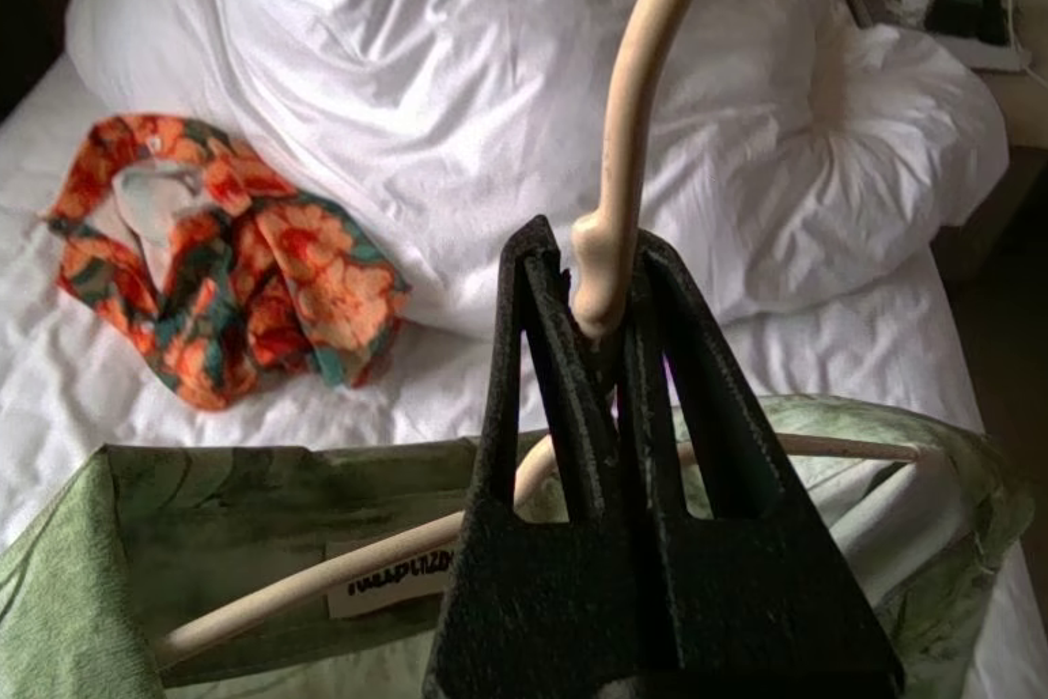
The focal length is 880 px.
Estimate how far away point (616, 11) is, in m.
0.844
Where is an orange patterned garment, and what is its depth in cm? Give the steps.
Location: (280, 295)
Edge pixels: (152, 370), (281, 178)
Apparent span = √((281 − 152)² + (370 − 178)²) = 231 px
True span ≈ 22.9 cm
Depth = focal length × true span / apparent span = 880 × 22.9 / 231 = 87.2 cm
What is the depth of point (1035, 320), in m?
1.849
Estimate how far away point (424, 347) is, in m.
0.913
